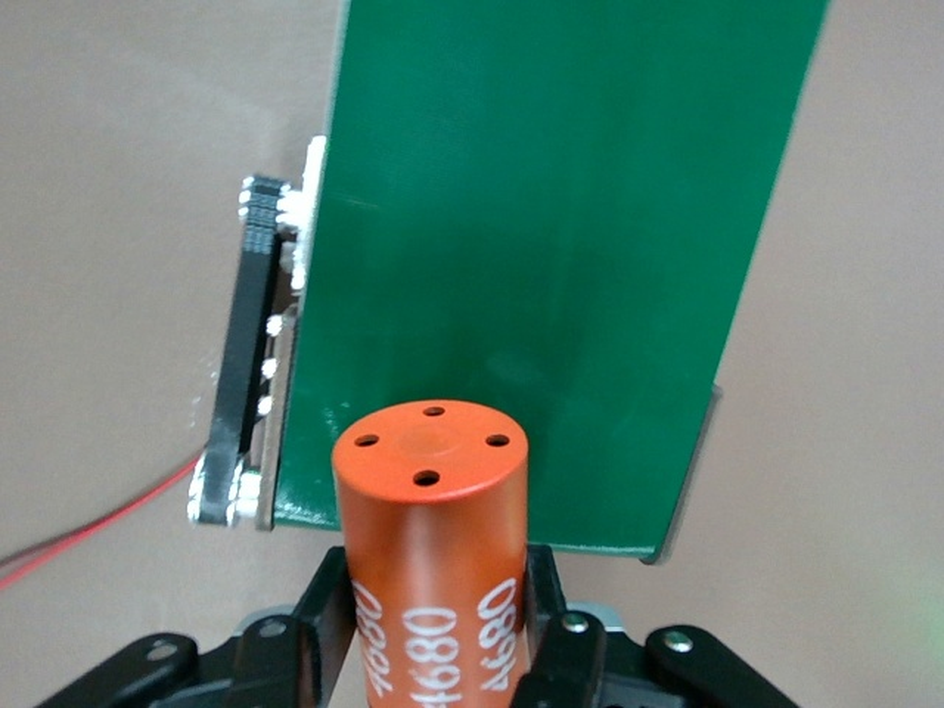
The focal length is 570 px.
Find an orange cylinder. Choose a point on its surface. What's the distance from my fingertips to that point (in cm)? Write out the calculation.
Where the fingertips would meet: pixel (441, 576), depth: about 16.4 cm
Orange cylinder: pixel (434, 509), depth: about 11.7 cm
Forward = object depth - fingertip depth = 11.7 - 16.4 = -4.7 cm
Right of the fingertips: about 0.2 cm
Down from the fingertips: about -3.2 cm
Straight-line distance = sqrt(forward^2 + right^2 + down^2) = sqrt((-4.7)^2 + 0.2^2 + (-3.2)^2) = 5.7 cm
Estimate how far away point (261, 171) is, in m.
0.23
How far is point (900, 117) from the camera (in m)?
0.27
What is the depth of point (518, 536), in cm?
13.4
